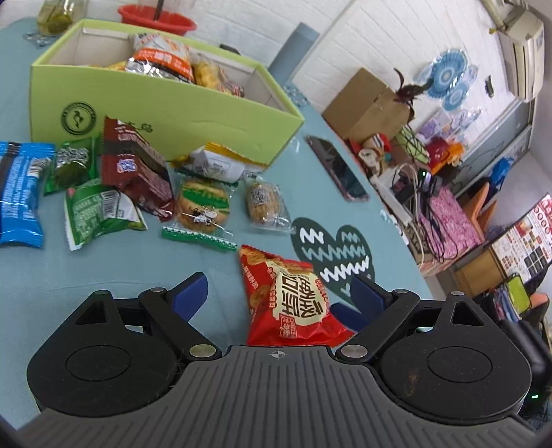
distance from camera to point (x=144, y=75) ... 0.161 metres.
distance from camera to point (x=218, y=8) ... 0.480 metres.
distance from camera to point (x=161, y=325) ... 0.068 metres.
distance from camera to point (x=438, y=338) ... 0.059 metres.
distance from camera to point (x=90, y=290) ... 0.137 metres.
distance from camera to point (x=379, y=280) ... 0.338 metres.
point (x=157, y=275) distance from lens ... 0.176 metres.
